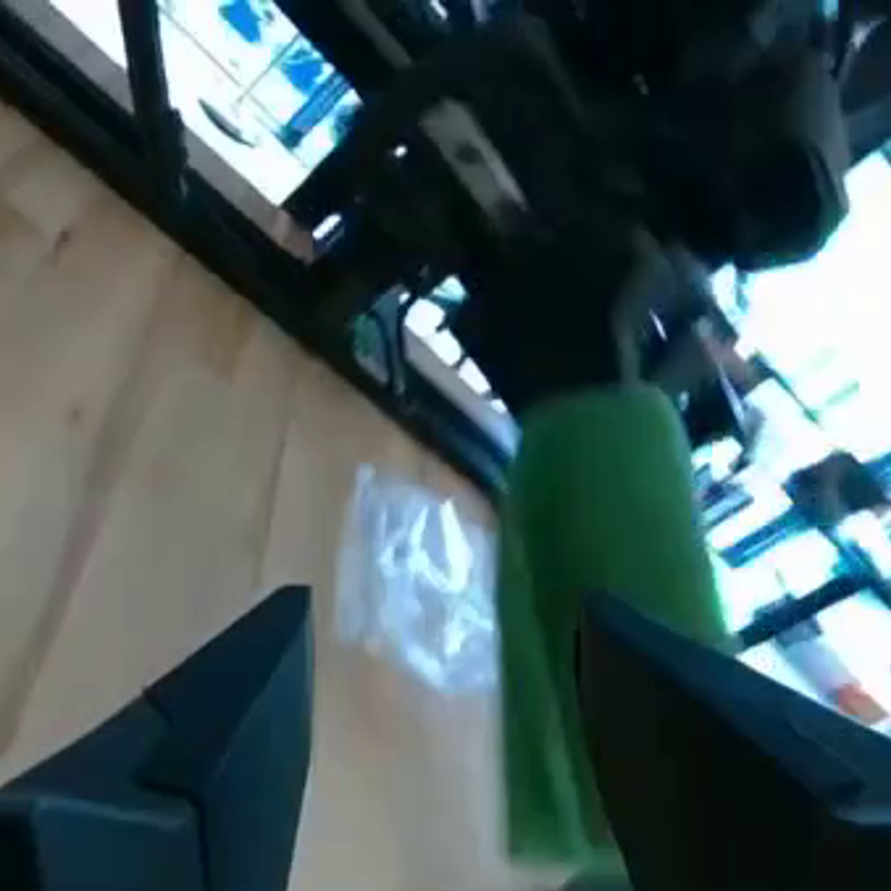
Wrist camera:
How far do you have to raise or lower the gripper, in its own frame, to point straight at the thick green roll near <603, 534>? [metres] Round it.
Move the gripper 0.02 metres down.
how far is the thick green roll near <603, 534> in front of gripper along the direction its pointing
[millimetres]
Roughly 75 millimetres.
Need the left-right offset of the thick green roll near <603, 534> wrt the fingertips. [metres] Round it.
That's 0.04 metres right.
